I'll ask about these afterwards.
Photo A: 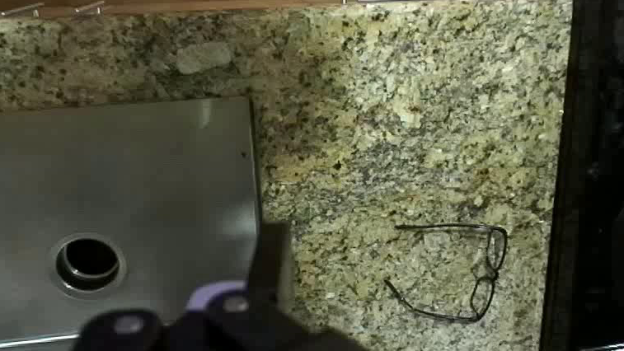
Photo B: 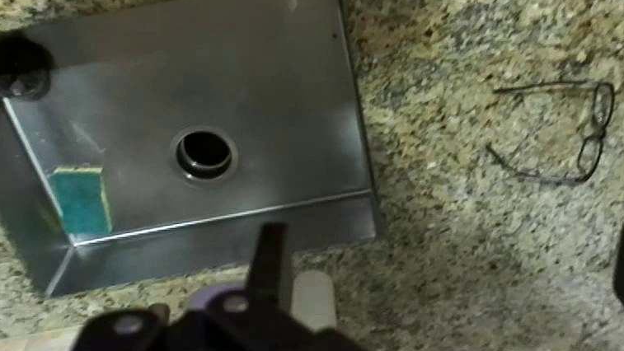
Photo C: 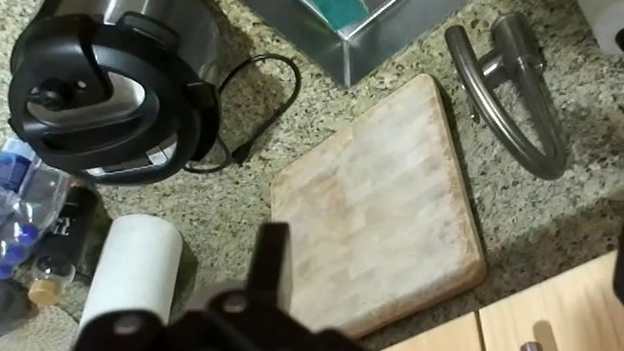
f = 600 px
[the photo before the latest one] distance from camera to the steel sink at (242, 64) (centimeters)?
91.0
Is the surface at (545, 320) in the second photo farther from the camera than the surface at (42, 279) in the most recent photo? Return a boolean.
false
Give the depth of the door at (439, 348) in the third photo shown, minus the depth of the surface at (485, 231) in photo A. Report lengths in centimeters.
-39.4
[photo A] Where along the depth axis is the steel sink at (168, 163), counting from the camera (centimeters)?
86.8
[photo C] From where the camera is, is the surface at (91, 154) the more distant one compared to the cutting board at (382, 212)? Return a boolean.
false
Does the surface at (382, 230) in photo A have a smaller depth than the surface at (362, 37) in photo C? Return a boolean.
true
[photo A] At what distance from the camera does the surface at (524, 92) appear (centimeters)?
73.1
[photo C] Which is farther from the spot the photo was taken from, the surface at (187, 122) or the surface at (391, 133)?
surface at (391, 133)
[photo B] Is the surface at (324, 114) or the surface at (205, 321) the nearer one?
surface at (205, 321)
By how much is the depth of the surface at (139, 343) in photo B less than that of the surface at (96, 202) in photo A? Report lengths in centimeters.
77.4
